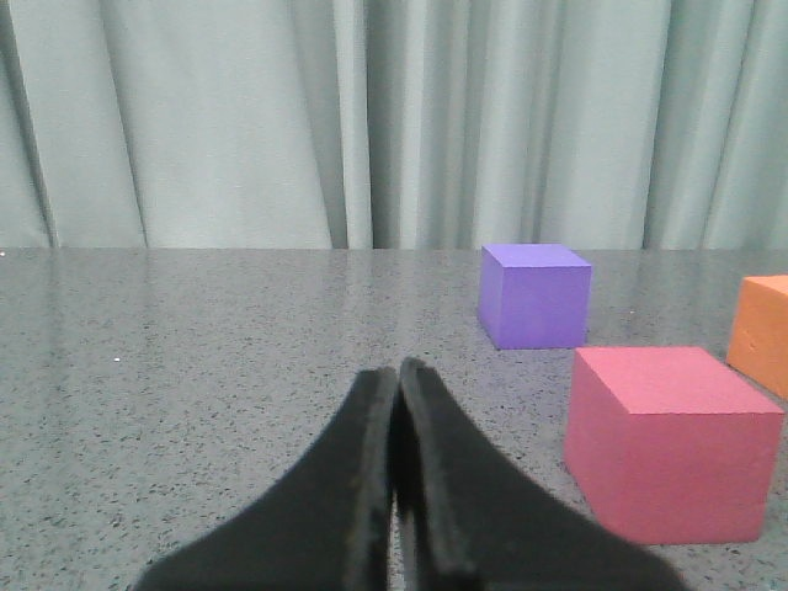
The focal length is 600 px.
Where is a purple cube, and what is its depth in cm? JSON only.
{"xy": [536, 294], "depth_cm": 40.7}
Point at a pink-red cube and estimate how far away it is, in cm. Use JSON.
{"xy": [671, 441], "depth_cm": 22.7}
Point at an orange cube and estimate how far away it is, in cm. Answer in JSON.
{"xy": [763, 334], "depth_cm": 37.0}
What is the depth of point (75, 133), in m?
0.607
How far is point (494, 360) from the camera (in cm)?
40.0
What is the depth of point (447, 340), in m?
0.430
